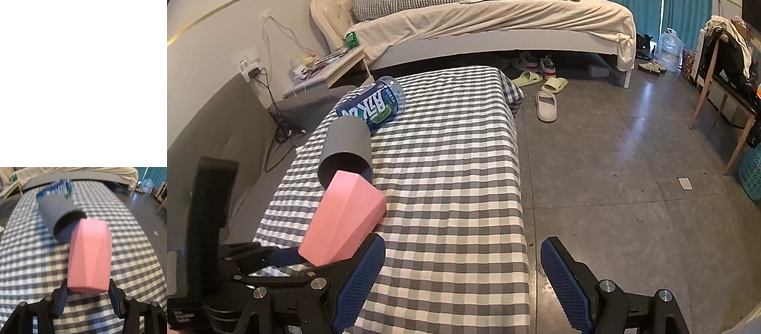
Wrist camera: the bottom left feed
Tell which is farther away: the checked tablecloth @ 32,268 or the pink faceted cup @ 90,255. the checked tablecloth
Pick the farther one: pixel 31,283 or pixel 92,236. pixel 31,283
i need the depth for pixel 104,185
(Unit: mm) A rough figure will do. ~356mm
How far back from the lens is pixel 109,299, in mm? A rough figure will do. ~132mm
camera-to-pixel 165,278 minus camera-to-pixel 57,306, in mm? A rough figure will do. ~586mm
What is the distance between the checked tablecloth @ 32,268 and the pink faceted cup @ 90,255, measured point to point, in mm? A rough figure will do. ~121mm
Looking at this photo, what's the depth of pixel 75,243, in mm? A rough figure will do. ~109mm
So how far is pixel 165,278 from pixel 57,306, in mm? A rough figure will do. ~1099mm
